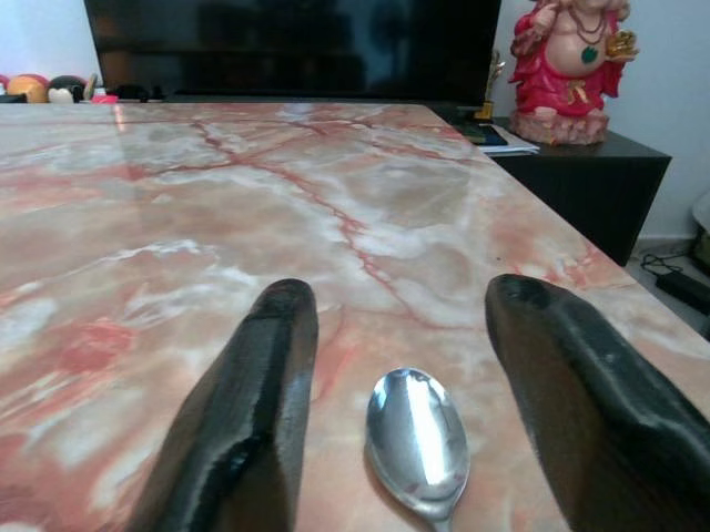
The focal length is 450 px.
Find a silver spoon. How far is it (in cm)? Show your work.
Location: (416, 438)
Opposite edges: (365, 449), (468, 449)
Span in pixels = 468 - 365 = 103 px
Physical span ≈ 3.9 cm
Depth = focal length · physical span / span in pixels = 450 · 3.9 / 103 = 17.0 cm
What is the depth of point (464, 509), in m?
0.16
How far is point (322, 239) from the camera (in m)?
0.33
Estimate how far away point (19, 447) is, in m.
0.18
